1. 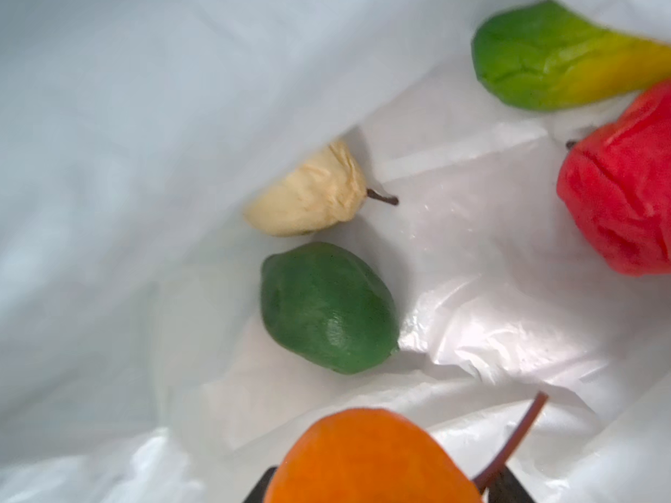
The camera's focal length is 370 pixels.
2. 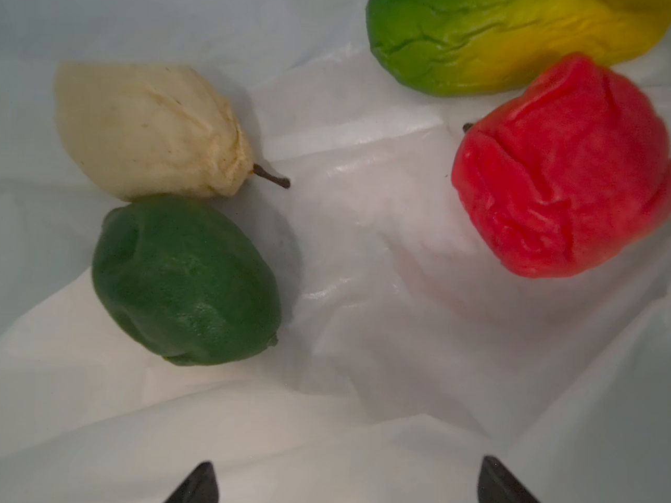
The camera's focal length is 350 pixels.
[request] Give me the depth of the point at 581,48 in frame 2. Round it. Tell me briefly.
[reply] Looks like 0.15 m.
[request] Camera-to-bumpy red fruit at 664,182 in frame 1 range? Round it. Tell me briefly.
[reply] 0.12 m.
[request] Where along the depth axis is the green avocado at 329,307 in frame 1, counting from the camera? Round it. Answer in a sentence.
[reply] I'd say 0.19 m.
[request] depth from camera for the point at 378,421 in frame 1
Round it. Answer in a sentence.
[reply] The camera is 0.08 m from the point at 378,421 in frame 1.
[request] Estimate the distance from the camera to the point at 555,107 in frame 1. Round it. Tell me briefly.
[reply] 0.18 m or so.
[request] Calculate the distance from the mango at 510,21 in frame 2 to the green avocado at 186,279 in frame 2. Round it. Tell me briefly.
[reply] approx 0.16 m
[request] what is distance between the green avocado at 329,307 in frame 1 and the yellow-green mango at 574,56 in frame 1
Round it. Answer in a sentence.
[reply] I get 0.16 m.
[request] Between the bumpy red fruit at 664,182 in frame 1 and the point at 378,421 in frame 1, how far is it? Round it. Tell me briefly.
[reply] About 0.13 m apart.
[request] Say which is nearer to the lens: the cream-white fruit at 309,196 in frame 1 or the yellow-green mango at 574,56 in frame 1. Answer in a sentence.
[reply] That's the yellow-green mango.
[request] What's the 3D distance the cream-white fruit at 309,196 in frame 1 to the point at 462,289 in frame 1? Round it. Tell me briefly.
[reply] Around 0.10 m, point to point.
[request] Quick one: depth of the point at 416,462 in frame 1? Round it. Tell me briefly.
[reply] Approximately 0.07 m.
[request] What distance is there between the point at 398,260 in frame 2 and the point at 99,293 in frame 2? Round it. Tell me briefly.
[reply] Roughly 0.14 m.
